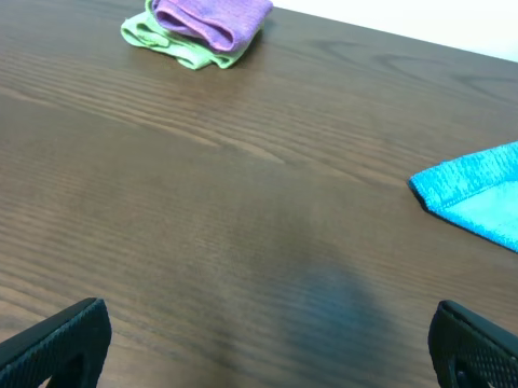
### How far in front of the end effector tip, along its axis, is the purple cloth @ column 222, row 22 (millimeters)?
Looking down the gripper's axis, the fingertips are behind the purple cloth @ column 222, row 22 by 344 mm.

### up or down in the cam view to aim at the green cloth @ column 142, row 32
The gripper, to aim squarely at the green cloth @ column 142, row 32, must move in the image up.

### How far is the green cloth @ column 142, row 32 in front of your fingers, counting only the direction they point (millimeters)?
To be level with the green cloth @ column 142, row 32, the gripper must still advance 364 mm.

### left or right to line up w/ the green cloth @ column 142, row 32?
With respect to the fingers, the green cloth @ column 142, row 32 is located on the left.

### The purple cloth @ column 222, row 22 right of the gripper?
No

